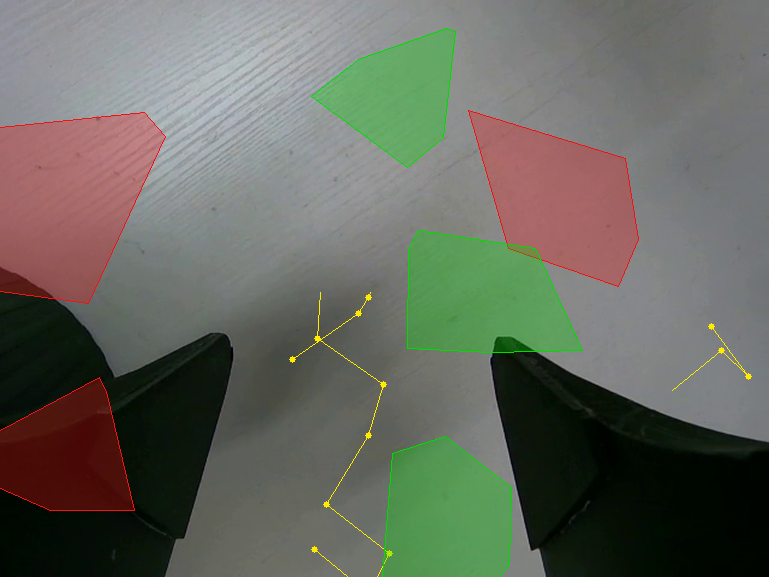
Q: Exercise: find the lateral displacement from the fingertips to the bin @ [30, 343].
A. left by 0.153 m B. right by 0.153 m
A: A
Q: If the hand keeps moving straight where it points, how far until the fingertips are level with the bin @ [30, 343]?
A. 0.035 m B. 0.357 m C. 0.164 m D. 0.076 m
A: A
